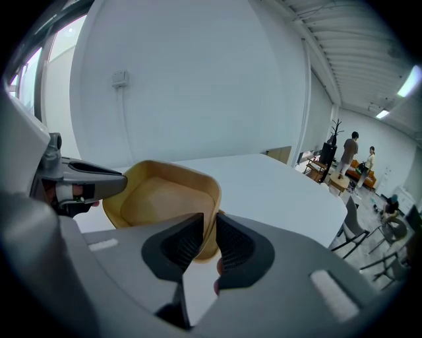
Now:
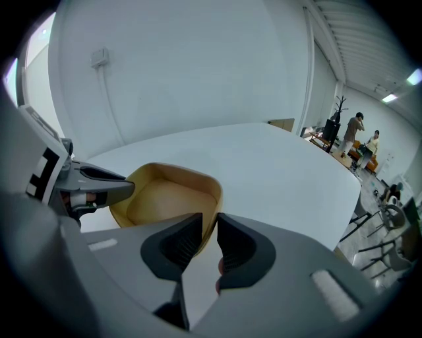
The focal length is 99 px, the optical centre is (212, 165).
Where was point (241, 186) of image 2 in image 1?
[238, 216]
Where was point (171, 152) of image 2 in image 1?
hidden
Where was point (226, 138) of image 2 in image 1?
[228, 171]
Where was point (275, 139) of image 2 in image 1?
[270, 172]
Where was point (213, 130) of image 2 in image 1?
[216, 161]
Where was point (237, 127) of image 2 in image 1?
[237, 158]
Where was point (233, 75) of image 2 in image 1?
[236, 111]
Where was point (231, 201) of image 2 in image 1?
hidden
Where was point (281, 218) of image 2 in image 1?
hidden
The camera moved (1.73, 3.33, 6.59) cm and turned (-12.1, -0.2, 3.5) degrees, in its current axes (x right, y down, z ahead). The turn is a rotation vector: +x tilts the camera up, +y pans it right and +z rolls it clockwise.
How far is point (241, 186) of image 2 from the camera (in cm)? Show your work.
Match in image 1: (238, 216)
Lens distortion: small
Corrected for the turn = (238, 216) rotated by (12.1, 0.2, -3.5) degrees = (239, 190)
Disparity in y = 190 - 186 = 4 px, too small to triangulate
Depth ≈ 20.7 cm
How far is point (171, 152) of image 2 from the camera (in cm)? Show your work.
Match in image 1: hidden, so can't triangulate
Depth ≈ 33.7 cm
